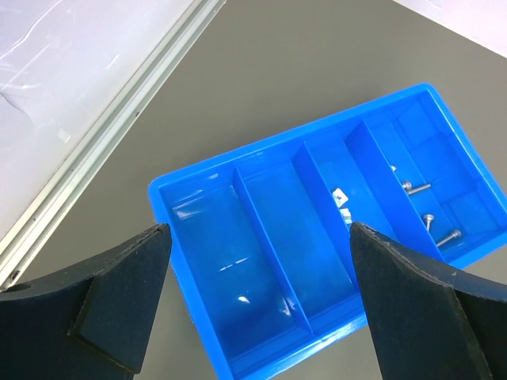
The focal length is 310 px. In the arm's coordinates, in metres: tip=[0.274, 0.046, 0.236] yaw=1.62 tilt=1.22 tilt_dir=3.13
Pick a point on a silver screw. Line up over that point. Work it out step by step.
Silver screw: pixel (456, 233)
Where the gripper would land: (230, 271)
Offset right in the picture ≈ 0.285 m
Offset up in the picture ≈ 0.049 m
Picture right, in the arm's axes = (cos(yaw), sin(yaw)) = (cos(1.62), sin(1.62)) = (-0.049, 0.999)
Picture up, in the arm's axes = (-sin(yaw), cos(yaw)) = (-0.999, -0.049)
Move = offset right × picture right + offset up × picture up = 0.285 × (-0.049, 0.999) + 0.049 × (-0.999, -0.049) = (-0.063, 0.282) m
Goal = tip + move = (0.274, 0.046) + (-0.063, 0.282) = (0.211, 0.328) m
Length of the move = √((-0.063)² + 0.282²) = 0.289 m
Lined up before the move (within 0.02 m)? 0.289 ≥ 0.02, so no
